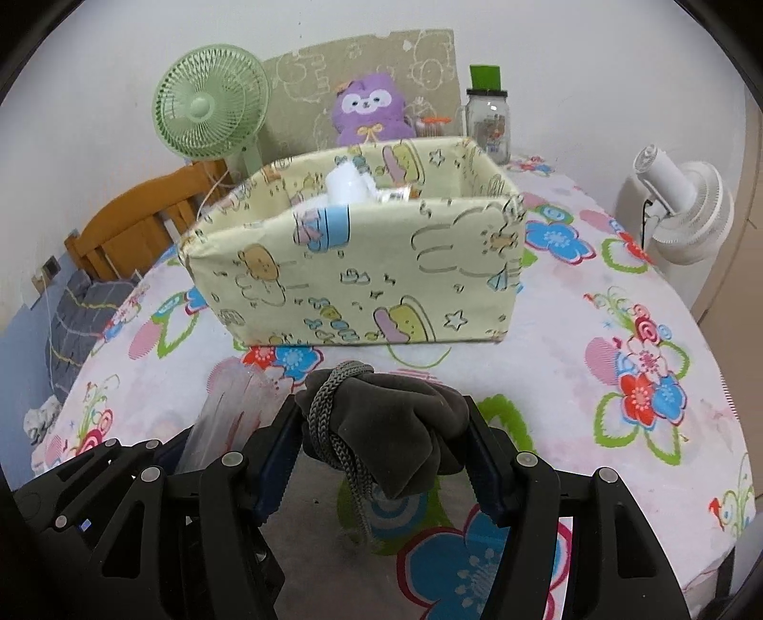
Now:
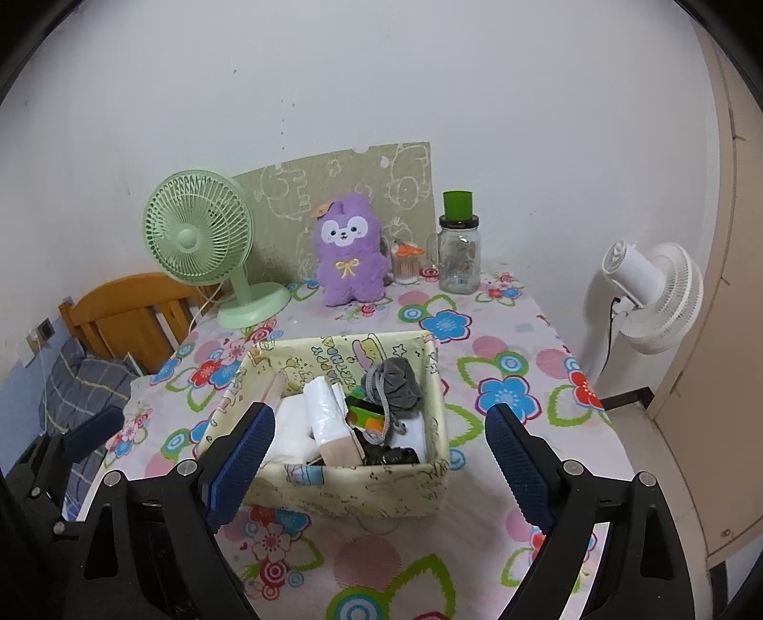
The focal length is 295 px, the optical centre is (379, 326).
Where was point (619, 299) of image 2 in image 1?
[651, 202]
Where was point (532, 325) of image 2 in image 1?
[570, 192]
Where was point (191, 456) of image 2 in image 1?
[183, 313]
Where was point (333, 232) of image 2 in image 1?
[354, 103]
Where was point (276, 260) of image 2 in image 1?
[292, 143]
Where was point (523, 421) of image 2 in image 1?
[579, 259]
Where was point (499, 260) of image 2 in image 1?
[527, 149]
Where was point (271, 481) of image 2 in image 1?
[271, 252]
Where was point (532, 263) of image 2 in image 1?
[561, 156]
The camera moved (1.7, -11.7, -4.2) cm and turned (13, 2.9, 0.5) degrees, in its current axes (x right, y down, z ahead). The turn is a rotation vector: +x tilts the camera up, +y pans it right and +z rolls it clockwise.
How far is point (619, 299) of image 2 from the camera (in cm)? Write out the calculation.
Match in image 1: (651, 202)
Lens distortion: too large to triangulate
Depth ≈ 51.6 cm
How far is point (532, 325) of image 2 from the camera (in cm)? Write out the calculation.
Match in image 1: (570, 192)
Lens distortion: too large to triangulate
Depth ≈ 42.4 cm
